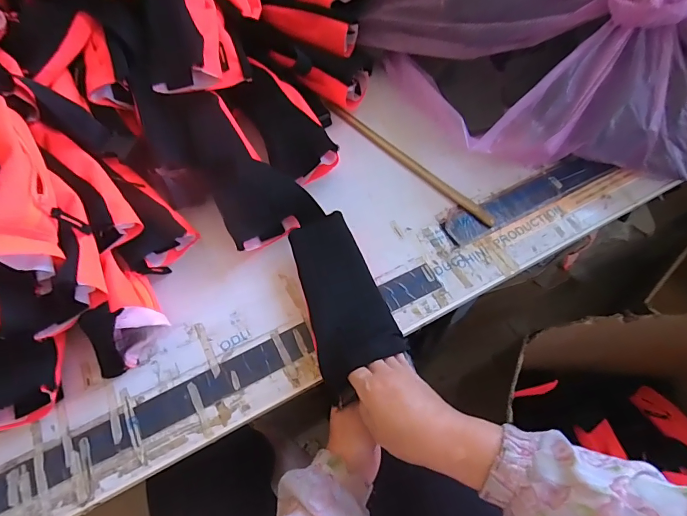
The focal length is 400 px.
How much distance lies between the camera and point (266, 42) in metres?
0.655

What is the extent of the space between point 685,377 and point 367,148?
104.7cm

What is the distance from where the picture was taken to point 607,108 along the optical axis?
0.514m

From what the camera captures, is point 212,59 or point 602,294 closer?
point 212,59

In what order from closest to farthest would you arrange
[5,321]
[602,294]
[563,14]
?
[5,321] → [563,14] → [602,294]

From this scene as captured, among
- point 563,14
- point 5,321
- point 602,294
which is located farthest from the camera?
point 602,294

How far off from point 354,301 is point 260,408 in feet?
0.534

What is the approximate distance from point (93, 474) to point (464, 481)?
38.0 centimetres

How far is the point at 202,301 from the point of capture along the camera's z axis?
0.512 meters

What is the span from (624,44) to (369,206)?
377mm

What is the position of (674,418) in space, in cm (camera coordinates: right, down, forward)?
(81.1, 39.4, 97.6)

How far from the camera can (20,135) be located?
1.407ft

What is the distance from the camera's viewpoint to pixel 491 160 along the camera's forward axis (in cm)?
55.6

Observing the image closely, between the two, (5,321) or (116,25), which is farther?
(116,25)

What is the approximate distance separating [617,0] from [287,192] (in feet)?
1.557

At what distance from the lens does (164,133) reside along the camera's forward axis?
0.535 m

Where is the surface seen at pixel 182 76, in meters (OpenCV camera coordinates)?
(-0.222, -0.251, 0.550)

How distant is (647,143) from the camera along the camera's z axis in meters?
0.526

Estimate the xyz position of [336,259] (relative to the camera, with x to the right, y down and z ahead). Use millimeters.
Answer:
(-9, 2, 496)

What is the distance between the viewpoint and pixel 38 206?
400 mm

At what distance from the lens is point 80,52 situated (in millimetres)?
547

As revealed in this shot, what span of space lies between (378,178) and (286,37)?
0.943 ft

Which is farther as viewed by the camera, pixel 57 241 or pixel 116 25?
pixel 116 25
